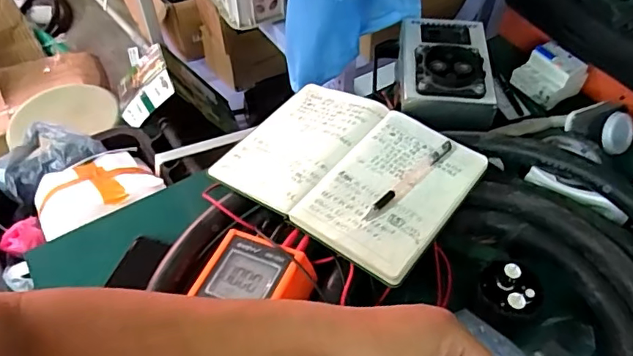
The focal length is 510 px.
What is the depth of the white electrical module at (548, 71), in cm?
80.6
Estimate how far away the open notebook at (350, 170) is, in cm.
63.3
